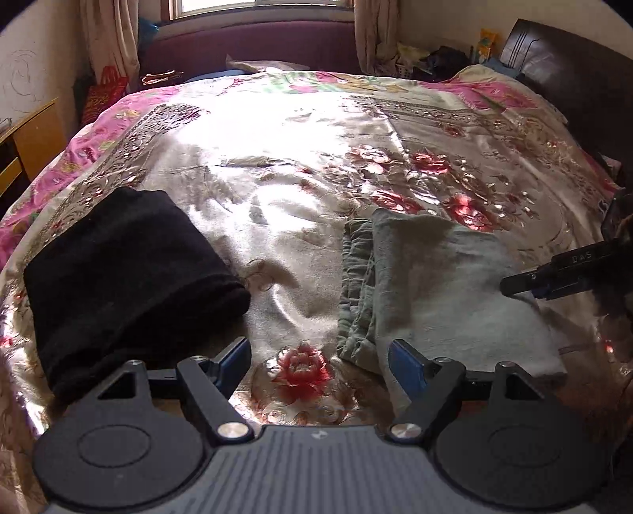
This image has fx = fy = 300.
I need to know which is nearer the camera, point x=352, y=218 or point x=208, y=147. -> Closer: point x=352, y=218
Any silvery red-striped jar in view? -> No.
depth from camera for the floral bedspread at x=285, y=197 -> Somewhere near 38.6 centimetres.
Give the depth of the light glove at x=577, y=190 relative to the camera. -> I can't find the light glove in this picture.
Judging by depth only, is point x=343, y=28 nearer to the viewer than the folded black garment at x=118, y=276? -> No.
